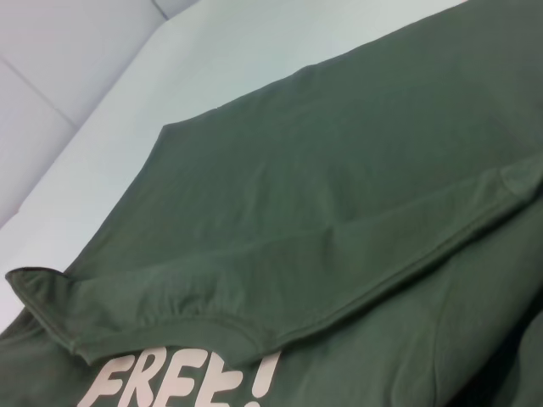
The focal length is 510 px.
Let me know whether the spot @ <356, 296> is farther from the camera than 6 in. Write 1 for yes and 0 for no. 1
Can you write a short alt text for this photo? A dark green garment with pale lettering lies partly folded on a white surface.
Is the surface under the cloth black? No, the surface under the cloth is white.
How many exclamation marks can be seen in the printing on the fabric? There is one exclamation mark.
